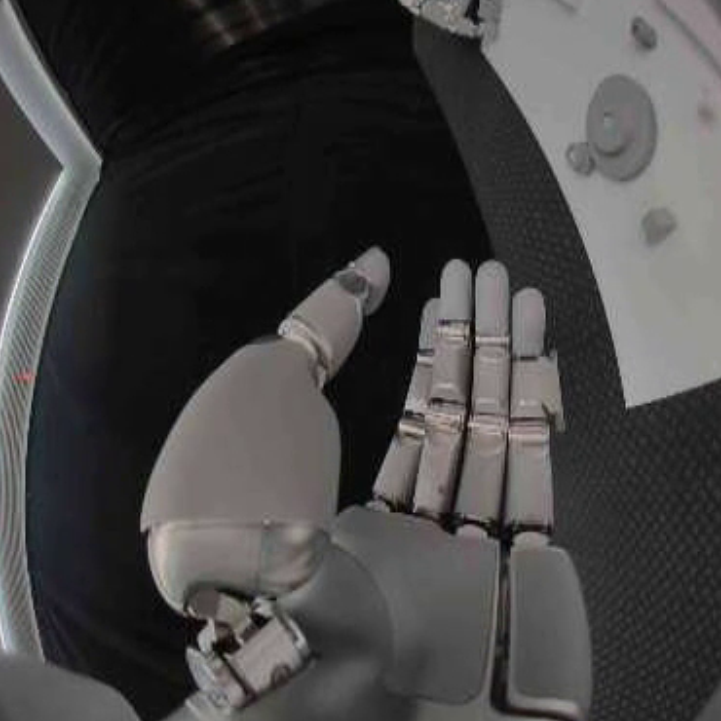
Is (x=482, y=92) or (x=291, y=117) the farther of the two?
(x=291, y=117)

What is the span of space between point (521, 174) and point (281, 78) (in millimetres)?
1362

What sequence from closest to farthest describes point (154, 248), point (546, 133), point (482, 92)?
point (546, 133) → point (482, 92) → point (154, 248)

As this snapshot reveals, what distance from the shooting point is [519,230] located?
27.3cm

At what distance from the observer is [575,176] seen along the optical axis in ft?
0.524

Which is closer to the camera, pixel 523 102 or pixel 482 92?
pixel 523 102

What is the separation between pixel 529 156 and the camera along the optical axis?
221 mm

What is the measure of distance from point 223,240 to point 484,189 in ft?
2.392

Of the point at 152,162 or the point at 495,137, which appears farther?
the point at 152,162

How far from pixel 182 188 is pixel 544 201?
115.8 cm

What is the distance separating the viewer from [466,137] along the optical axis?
0.359 meters

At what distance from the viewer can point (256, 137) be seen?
2.873 ft

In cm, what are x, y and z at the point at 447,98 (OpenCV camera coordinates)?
(16.4, -39.4, 38.9)

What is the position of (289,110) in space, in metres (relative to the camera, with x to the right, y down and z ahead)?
(-0.301, -0.853, 0.910)

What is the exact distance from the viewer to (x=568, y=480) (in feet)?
0.714

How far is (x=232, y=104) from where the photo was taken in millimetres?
959

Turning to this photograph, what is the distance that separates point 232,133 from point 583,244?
1243 mm

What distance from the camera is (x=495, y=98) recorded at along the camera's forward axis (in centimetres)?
24.8

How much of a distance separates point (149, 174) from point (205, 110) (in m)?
0.394

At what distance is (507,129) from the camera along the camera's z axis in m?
0.246

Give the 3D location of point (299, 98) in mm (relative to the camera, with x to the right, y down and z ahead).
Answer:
(-268, -923, 928)

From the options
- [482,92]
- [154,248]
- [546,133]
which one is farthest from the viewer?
[154,248]

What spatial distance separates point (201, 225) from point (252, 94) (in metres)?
0.697
